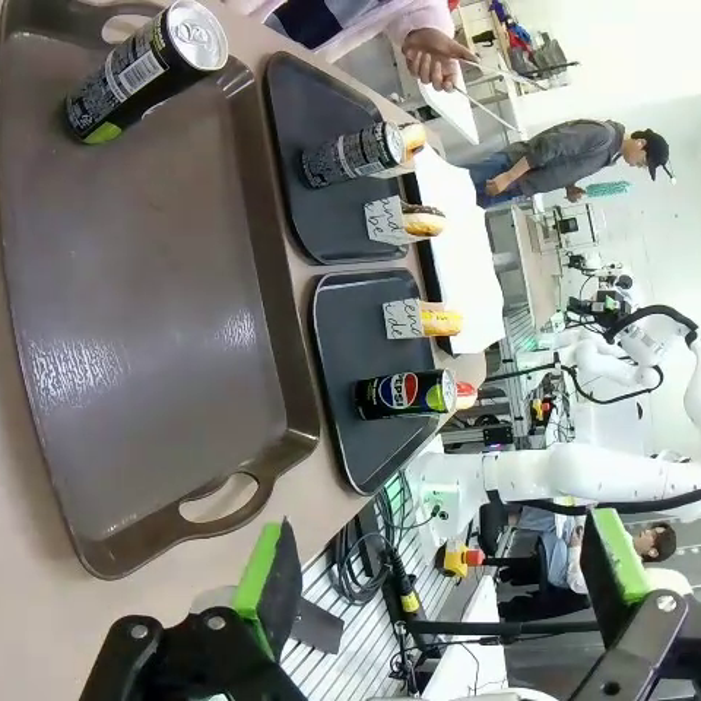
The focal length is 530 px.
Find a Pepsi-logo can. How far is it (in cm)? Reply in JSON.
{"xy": [405, 392], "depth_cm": 61.1}
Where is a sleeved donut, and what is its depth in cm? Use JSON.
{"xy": [411, 222], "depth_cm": 73.0}
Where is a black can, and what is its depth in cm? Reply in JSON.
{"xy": [355, 154], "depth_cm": 54.2}
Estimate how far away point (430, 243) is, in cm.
87.8
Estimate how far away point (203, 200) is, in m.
0.405
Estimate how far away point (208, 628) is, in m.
0.089
